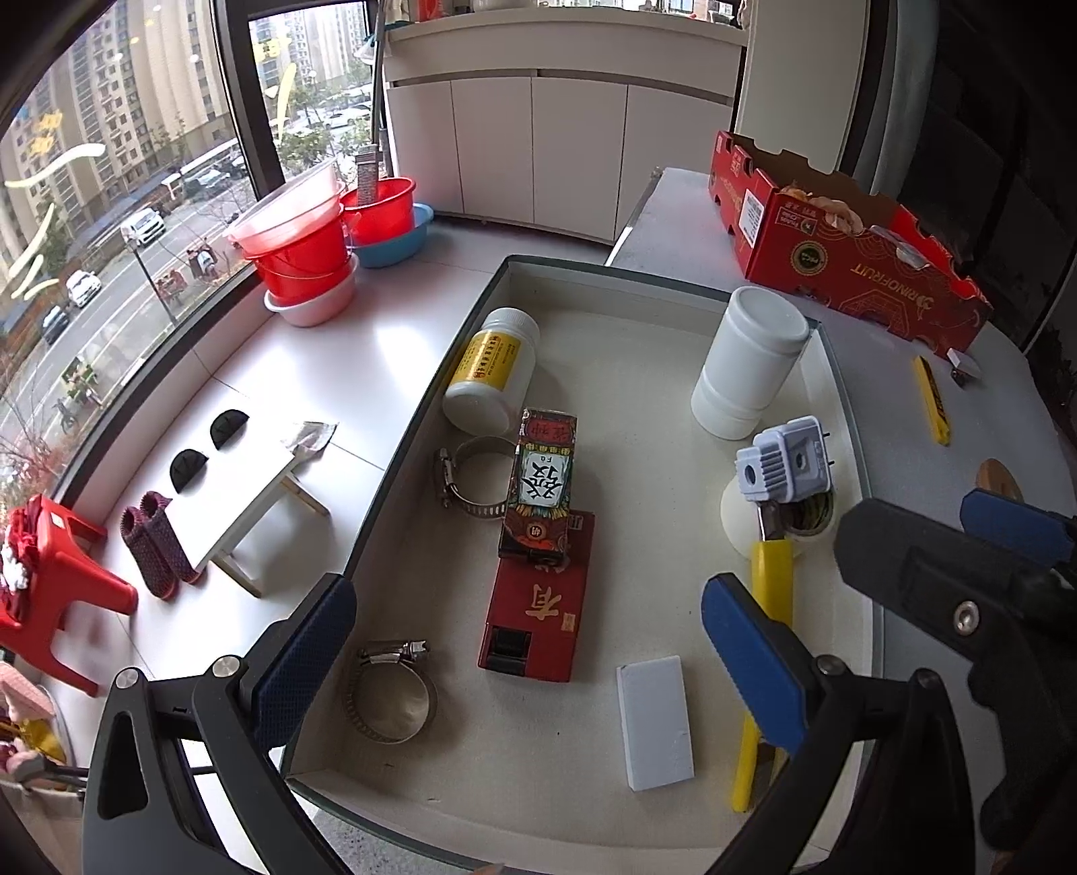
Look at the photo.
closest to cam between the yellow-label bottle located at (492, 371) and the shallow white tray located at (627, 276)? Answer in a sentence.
Of the yellow-label bottle located at (492, 371) and the shallow white tray located at (627, 276), the shallower in depth is the yellow-label bottle.
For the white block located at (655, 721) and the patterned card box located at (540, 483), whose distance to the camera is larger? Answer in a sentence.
Of the white block located at (655, 721) and the patterned card box located at (540, 483), the camera is farther from the patterned card box.
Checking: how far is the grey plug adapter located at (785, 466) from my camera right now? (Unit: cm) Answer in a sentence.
Looking through the camera, the grey plug adapter located at (785, 466) is about 13.1 centimetres away.
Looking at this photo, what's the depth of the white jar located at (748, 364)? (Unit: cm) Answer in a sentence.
From where the picture was taken, the white jar located at (748, 364) is about 15.4 centimetres away.
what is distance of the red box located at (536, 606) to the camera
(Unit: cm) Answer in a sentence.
Seen from the camera, the red box located at (536, 606) lies at a depth of 14.1 centimetres.
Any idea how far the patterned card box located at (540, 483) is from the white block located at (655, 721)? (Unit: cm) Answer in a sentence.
The patterned card box located at (540, 483) and the white block located at (655, 721) sit about 9.9 centimetres from each other.
